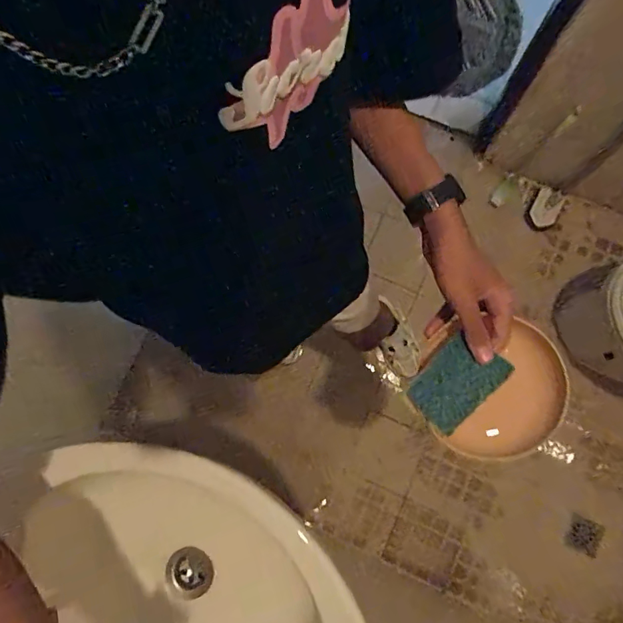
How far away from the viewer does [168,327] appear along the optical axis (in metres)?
0.546

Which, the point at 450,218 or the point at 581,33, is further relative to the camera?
the point at 581,33

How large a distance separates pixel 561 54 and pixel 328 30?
101.1cm

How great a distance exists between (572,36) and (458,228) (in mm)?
870

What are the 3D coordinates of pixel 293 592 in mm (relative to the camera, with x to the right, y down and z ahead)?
(-21, 332, 541)

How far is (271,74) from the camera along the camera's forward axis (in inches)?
9.94

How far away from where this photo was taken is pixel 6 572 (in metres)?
0.320

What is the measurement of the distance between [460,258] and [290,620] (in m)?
0.450

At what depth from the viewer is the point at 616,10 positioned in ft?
2.873

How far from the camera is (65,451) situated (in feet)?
1.580

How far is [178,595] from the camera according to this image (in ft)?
1.838

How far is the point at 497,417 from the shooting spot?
0.476m

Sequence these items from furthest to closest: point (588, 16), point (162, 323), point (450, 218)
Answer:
point (588, 16), point (162, 323), point (450, 218)

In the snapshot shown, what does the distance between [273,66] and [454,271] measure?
25.3cm

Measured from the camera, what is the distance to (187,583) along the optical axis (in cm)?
57.3

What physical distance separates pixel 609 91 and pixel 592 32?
123mm

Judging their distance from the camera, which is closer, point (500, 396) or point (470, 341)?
point (470, 341)

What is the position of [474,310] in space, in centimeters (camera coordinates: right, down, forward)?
(15.1, -0.1, 42.4)

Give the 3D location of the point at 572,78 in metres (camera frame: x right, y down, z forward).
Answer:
(0.581, -0.517, 1.019)

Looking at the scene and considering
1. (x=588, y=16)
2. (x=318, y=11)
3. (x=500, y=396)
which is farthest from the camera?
(x=588, y=16)

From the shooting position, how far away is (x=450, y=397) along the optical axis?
439mm

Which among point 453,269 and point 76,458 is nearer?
point 453,269

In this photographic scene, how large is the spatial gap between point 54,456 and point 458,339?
430mm
